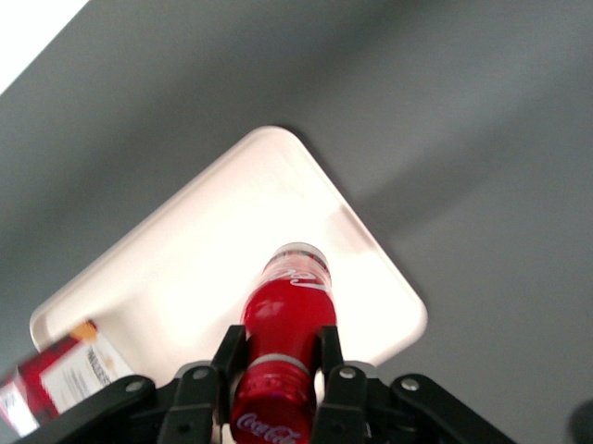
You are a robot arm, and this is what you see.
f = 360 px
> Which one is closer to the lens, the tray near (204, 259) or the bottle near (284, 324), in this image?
the bottle
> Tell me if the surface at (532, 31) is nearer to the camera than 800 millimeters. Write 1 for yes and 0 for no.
1
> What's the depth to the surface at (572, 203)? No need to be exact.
341 millimeters
